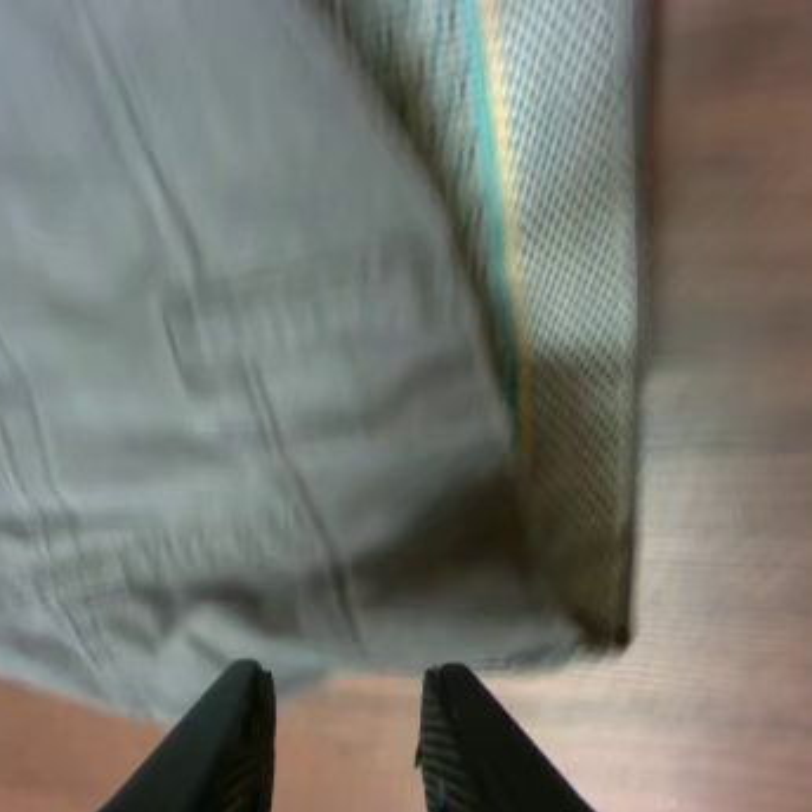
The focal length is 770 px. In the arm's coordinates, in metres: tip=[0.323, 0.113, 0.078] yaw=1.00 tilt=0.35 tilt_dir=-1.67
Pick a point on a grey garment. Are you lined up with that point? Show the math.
Grey garment: pixel (29, 279)
Going straight down, the gripper lands at: (469, 376)
Error right in the image ≈ -0.110 m
Error up in the image ≈ 0.008 m
Image right, in the arm's axes = (cos(yaw), sin(yaw)) = (cos(1.00), sin(1.00)) = (0.540, 0.841)
Image up, in the arm's axes = (-sin(yaw), cos(yaw)) = (-0.841, 0.540)
Move = error right × image right + error up × image up = -0.110 × (0.540, 0.841) + 0.008 × (-0.841, 0.540) = (-0.066, -0.088) m
New position = tip + move = (0.323, 0.113) + (-0.066, -0.088) = (0.257, 0.025) m
Distance to move = √((-0.066)² + (-0.088)²) = 0.110 m
Lined up (within 0.02 m)? 0.110 ≥ 0.02, so no
